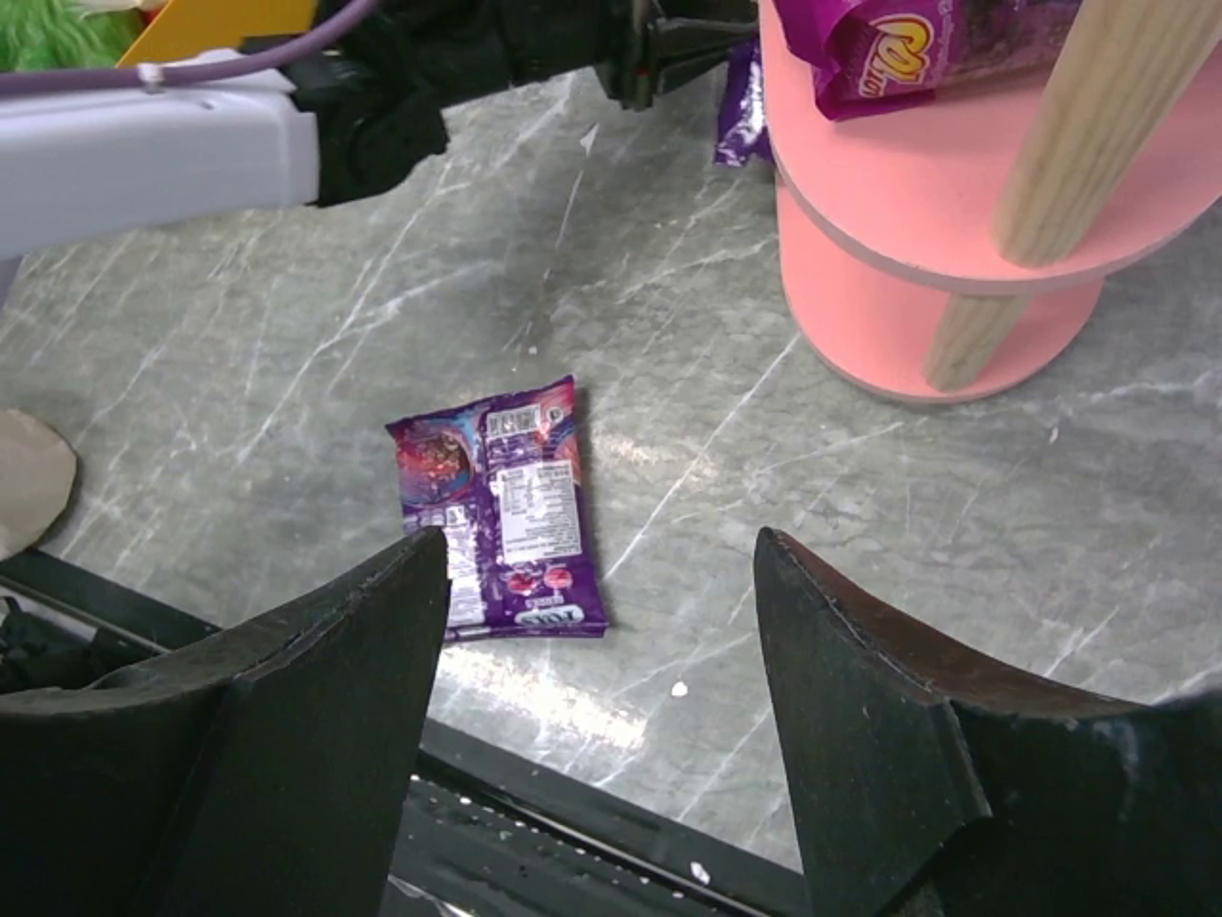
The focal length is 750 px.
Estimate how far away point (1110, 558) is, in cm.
40.9
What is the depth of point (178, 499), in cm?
57.5
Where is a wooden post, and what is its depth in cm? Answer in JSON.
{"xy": [1131, 58], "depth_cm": 16.6}
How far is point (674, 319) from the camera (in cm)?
49.9
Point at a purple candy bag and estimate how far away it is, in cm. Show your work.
Position in the image: (489, 469)
Edge pixels: (480, 402), (512, 635)
Size in pixels = √((512 - 480)² + (635 - 402)²) = 235 px
Real size ≈ 15.0 cm
Distance = focal length × real size / size in pixels = 750 × 15.0 / 235 = 47.9 cm
